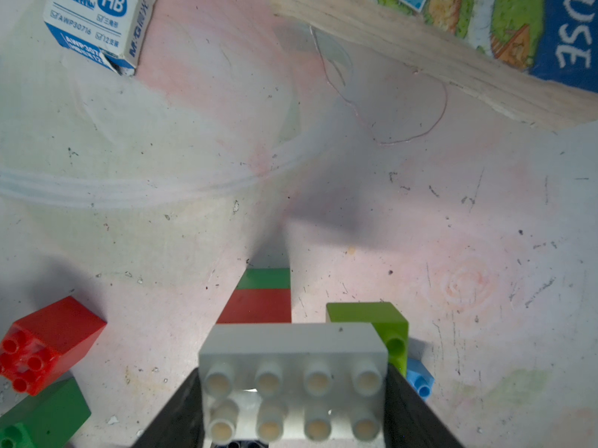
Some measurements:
Looking through the camera, the point at (x=37, y=333) is about 141 mm away.
Looking through the camera, the point at (x=541, y=207) is about 190 mm away.
Looking through the camera, the point at (x=152, y=427) is about 64 mm away.
Looking through the camera, the point at (x=81, y=333) is about 159 mm away.
Looking through the camera, the point at (x=418, y=115) is about 180 mm away.
Looking through the camera, the point at (x=243, y=64) is about 170 mm away.
Going straight from the point at (x=37, y=333) to the point at (x=541, y=207) covers 341 mm.
